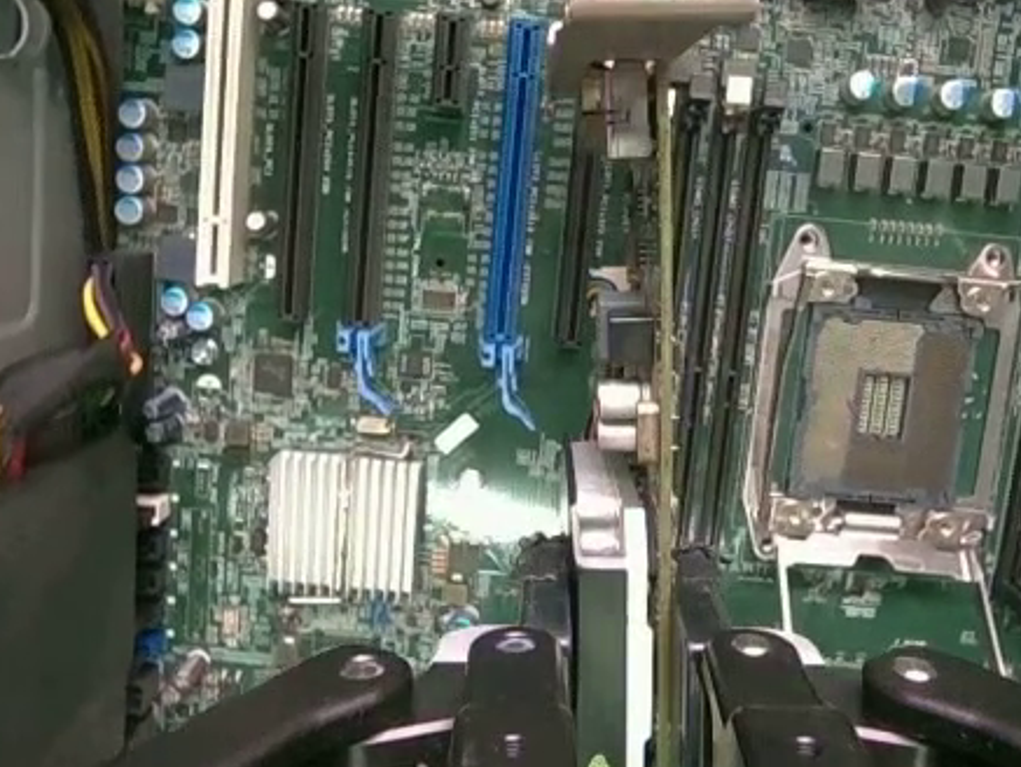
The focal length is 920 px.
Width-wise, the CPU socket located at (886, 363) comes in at 7.7cm.
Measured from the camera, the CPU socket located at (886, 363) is 27.4cm away.
